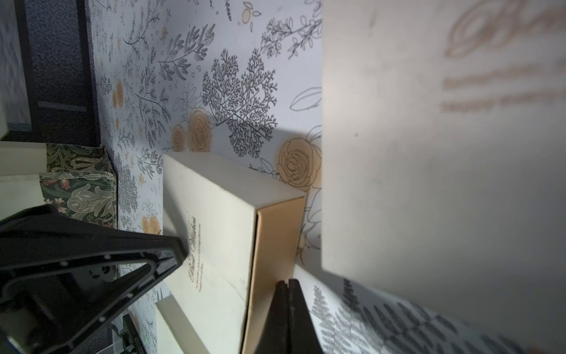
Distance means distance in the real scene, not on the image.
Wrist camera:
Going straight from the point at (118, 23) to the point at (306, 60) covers 0.364m.
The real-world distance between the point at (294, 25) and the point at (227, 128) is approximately 0.072m.
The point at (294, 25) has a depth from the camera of 0.095m.
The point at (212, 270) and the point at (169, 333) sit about 0.097m from each other.
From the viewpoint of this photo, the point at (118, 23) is 0.293m away.
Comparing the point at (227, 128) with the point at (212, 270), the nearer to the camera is the point at (212, 270).
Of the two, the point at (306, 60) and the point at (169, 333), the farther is the point at (169, 333).
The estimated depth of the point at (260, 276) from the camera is 0.087m.
